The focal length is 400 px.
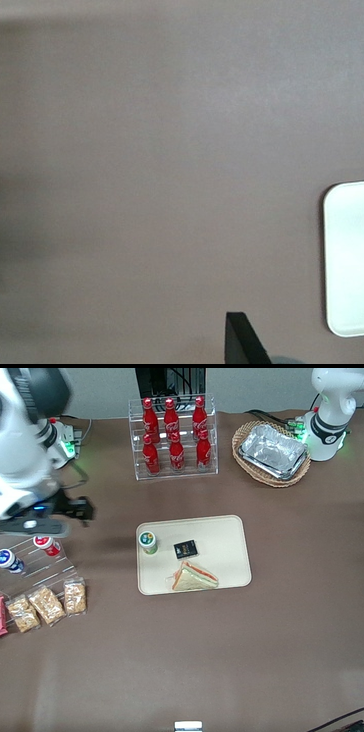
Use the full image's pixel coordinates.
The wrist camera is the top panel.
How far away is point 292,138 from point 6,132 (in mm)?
428

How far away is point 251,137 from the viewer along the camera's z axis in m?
0.605

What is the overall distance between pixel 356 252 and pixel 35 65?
57.1cm

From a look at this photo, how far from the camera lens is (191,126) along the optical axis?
0.592 m

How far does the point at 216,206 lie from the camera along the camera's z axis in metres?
0.617

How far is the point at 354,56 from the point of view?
60.3cm

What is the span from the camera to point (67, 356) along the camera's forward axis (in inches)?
24.78

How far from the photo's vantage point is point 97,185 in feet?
1.935

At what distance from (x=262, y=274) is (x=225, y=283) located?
62mm

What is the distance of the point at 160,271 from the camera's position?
2.050ft

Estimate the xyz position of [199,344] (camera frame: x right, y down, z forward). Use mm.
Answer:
(28, 266, 654)

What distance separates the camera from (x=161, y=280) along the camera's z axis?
62.8 cm

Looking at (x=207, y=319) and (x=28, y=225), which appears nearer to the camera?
(x=28, y=225)

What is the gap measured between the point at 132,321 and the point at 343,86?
48.9 centimetres

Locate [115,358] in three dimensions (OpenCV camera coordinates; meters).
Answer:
(-0.109, 0.288, 0.640)

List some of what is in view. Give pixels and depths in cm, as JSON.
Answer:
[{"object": "cream-beige plastic tray", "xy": [363, 264], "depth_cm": 65.5}]

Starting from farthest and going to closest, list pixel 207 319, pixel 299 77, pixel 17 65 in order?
pixel 207 319 → pixel 299 77 → pixel 17 65

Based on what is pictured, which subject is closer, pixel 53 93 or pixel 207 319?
pixel 53 93
